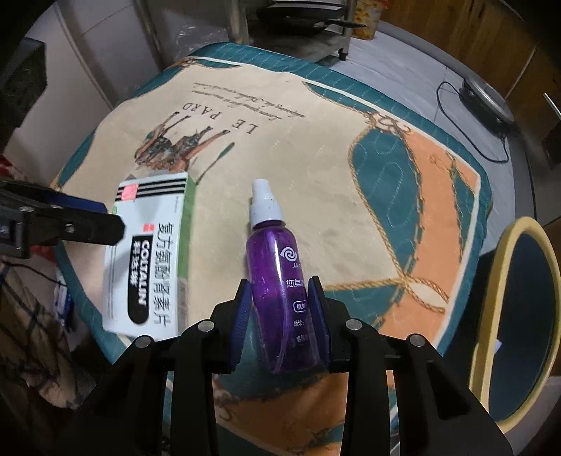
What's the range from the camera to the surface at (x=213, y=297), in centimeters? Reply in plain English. Measured from the camera, the surface at (x=213, y=297) is 13.9 centimeters away.
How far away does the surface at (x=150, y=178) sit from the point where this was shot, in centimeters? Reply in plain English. The surface at (x=150, y=178) sits 15.3 centimeters from the camera.
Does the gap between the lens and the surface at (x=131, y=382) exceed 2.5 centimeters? Yes
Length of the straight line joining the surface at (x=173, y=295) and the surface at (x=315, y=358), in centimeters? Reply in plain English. The surface at (x=315, y=358) lies at a distance from the surface at (x=173, y=295) of about 9.5 centimeters.
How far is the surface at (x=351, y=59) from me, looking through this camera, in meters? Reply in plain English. Seen from the camera, the surface at (x=351, y=59) lies at a depth of 0.631 meters.
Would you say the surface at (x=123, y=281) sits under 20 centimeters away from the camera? Yes
